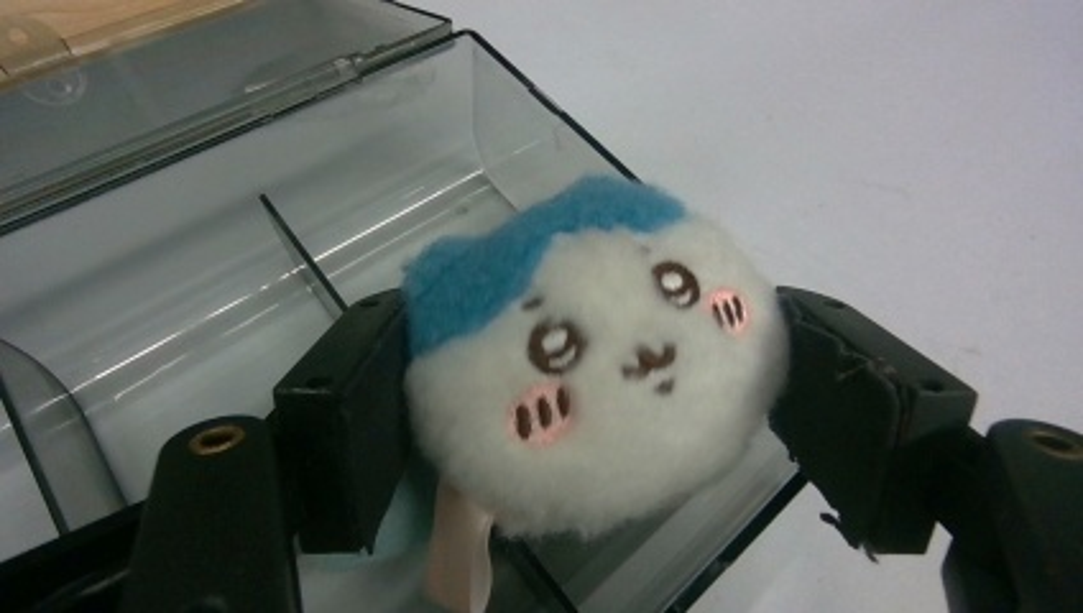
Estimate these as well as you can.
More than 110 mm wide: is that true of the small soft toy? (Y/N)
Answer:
N.
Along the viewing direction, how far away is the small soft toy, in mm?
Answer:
67 mm.
